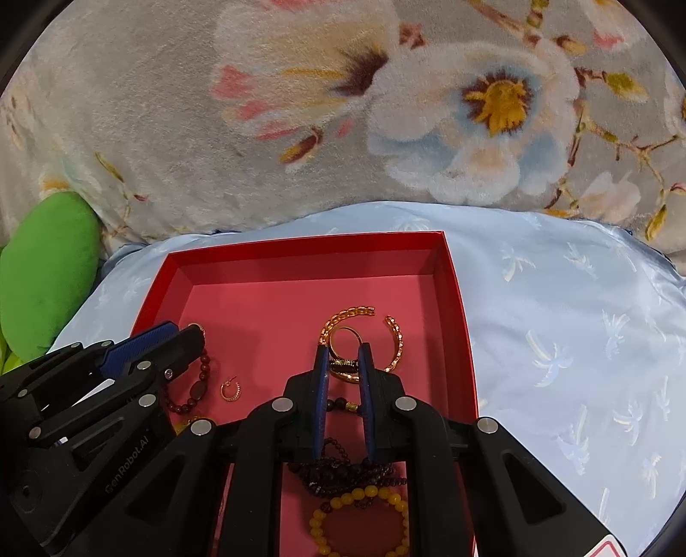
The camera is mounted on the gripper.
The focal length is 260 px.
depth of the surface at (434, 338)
7.1 inches

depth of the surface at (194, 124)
8.1 inches

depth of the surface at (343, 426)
6.1 inches

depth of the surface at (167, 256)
8.1 inches

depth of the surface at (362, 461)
5.0 inches

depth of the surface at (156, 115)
7.3 inches

